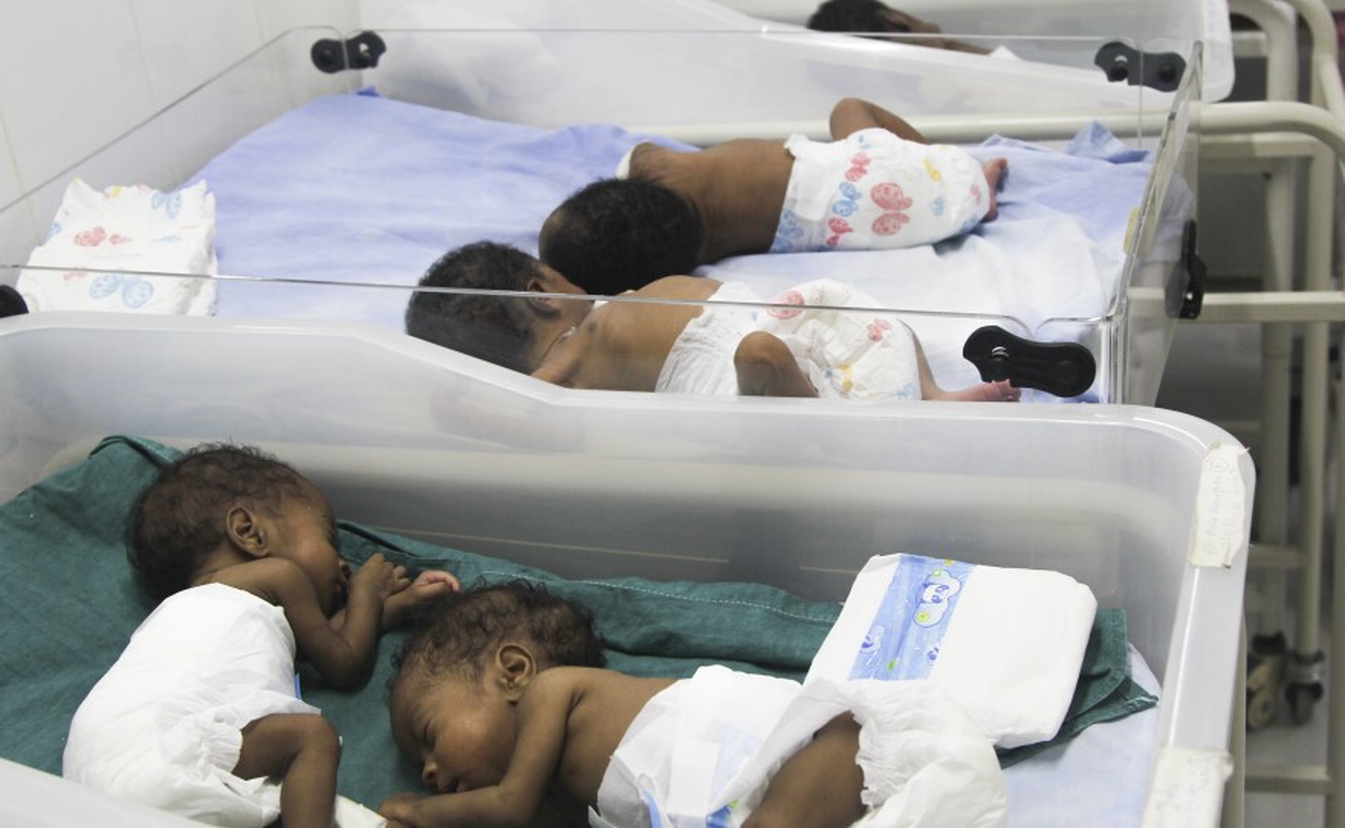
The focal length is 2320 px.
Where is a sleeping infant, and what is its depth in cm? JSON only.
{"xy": [673, 333], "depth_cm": 155.1}
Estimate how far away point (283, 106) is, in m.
2.295
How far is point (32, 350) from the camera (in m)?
1.703
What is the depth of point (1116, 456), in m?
1.484
